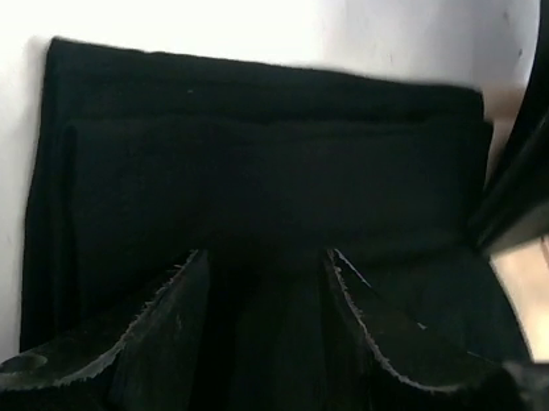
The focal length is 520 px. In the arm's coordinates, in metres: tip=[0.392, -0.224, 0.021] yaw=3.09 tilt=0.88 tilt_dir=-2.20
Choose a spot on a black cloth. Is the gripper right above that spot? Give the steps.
Black cloth: at (268, 167)
Spot straight below the gripper: (240, 243)
Error right in the image ~ 0.011 m
Error up in the image ~ 0.023 m
Image right, in the arm's axes = (cos(yaw), sin(yaw)) = (cos(3.09), sin(3.09)) = (-0.999, 0.052)
Image up, in the arm's axes = (-sin(yaw), cos(yaw)) = (-0.052, -0.999)
Move = error right * image right + error up * image up = 0.011 * (-0.999, 0.052) + 0.023 * (-0.052, -0.999) = (-0.012, -0.022) m
New position = tip + move = (0.392, -0.224) + (-0.012, -0.022) = (0.380, -0.246) m
Distance to move = sqrt((-0.012)**2 + (-0.022)**2) = 0.025 m
Lined up (within 0.02 m)? 0.025 >= 0.02, so no
